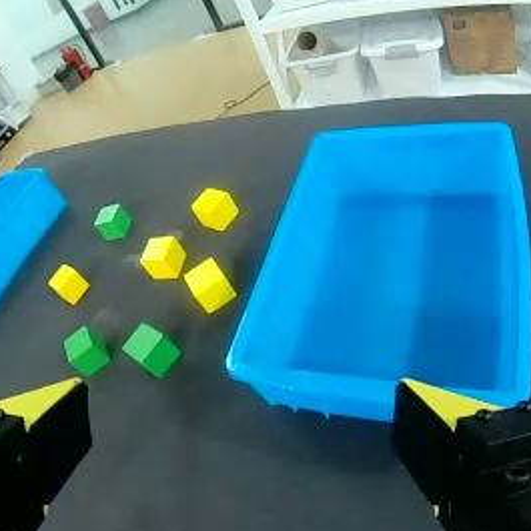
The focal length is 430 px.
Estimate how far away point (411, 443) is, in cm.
9.2
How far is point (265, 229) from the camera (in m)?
0.42
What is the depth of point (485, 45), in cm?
128.0
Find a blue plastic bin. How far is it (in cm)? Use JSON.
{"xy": [5, 227], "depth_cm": 51.9}
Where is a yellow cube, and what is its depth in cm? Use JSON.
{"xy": [209, 283], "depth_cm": 35.6}
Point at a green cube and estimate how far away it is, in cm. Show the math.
Location: (147, 347)
Edges: (133, 335), (171, 365)
Size in the image = √((171 - 133)² + (365 - 335)²) = 48 px
Real size ≈ 4.0 cm
Distance from the camera = focal length × real size / size in the image = 430 × 4.0 / 48 = 35.8 cm
